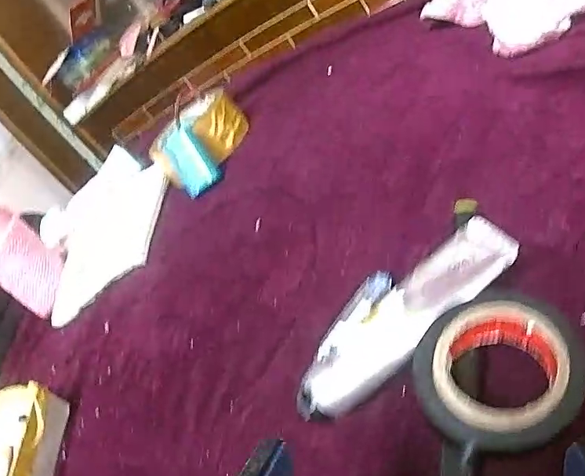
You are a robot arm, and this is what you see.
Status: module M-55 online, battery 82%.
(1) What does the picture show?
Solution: A tilted, blurry view of a dark purple cloth with a black tape roll, a whitish tube-like item, a blue and gold item, and some white and pink things around the edges.
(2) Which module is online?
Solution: Module M-55
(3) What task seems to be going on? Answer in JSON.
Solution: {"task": "possibly picking up or moving the black tape roll"}
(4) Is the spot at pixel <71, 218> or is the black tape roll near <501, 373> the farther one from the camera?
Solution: spot at pixel <71, 218>
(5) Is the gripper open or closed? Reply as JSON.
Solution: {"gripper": "open"}
